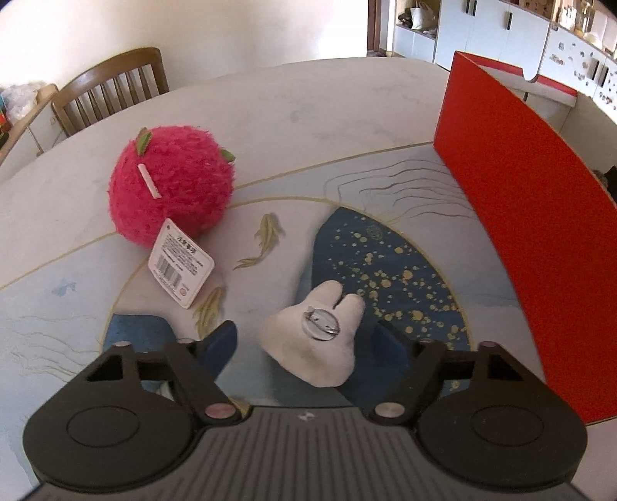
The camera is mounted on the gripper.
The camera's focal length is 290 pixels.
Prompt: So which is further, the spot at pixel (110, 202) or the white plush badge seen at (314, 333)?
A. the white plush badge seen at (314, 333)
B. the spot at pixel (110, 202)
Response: B

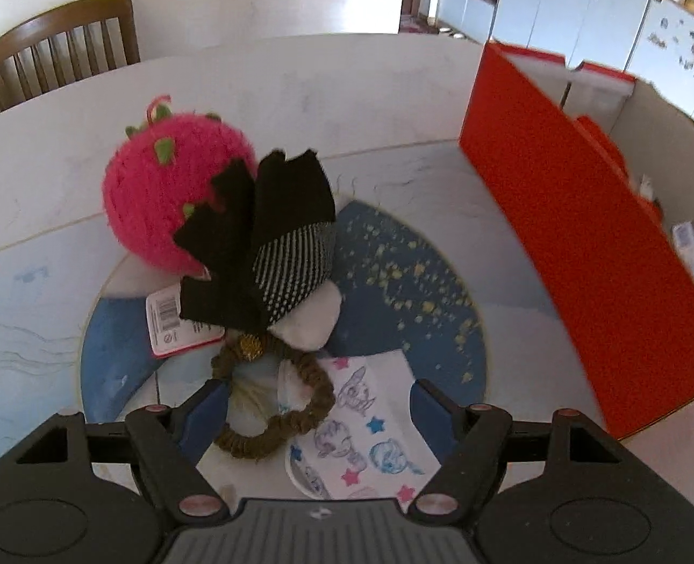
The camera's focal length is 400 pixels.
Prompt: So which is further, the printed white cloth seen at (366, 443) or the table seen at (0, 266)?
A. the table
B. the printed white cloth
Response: A

